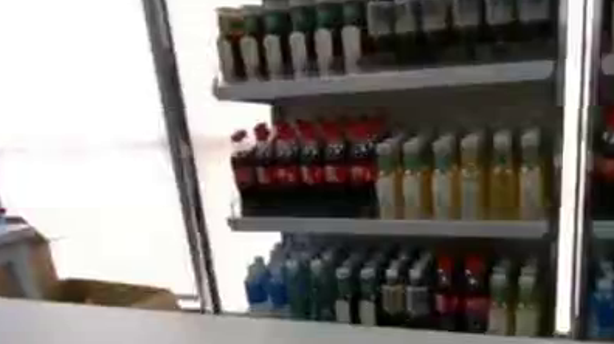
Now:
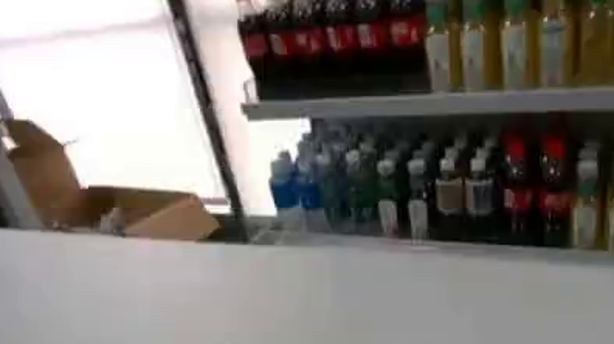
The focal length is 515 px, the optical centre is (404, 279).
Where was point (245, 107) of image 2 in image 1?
[230, 220]
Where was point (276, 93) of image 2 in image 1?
[257, 212]
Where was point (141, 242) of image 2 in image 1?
[176, 314]
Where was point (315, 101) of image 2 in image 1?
[288, 219]
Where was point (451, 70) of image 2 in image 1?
[395, 203]
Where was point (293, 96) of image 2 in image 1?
[271, 215]
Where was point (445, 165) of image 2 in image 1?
[390, 273]
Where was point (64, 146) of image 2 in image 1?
[49, 242]
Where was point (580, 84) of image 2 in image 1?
[489, 218]
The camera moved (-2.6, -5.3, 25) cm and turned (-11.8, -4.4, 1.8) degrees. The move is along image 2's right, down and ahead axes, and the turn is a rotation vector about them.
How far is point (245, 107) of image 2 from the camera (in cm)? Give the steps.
Match in image 1: (230, 220)
Lens distortion: small
With the camera's turn undone = (230, 220) rotated by (11.8, 4.4, -1.8) degrees = (263, 116)
Shift in x = 263 - 245 = 18 px
Pixels from centre = 263 - 404 = -141 px
Depth = (focal length * move right - pixels from centre * move ahead) / shift = (515 * (-2.6) - (-141) * 25) / 18 = (-1339 - (-3525)) / 18 = 2186 / 18 = 121.4 cm
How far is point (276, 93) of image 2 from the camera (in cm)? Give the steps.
Match in image 1: (257, 212)
Lens distortion: small
With the camera's turn undone = (257, 212) rotated by (11.8, 4.4, -1.8) degrees = (289, 106)
Shift in x = 289 - 276 = 13 px
Pixels from centre = 289 - 404 = -115 px
Depth = (focal length * move right - pixels from centre * move ahead) / shift = (515 * (-2.6) - (-115) * 25) / 13 = (-1339 - (-2875)) / 13 = 1536 / 13 = 118.2 cm
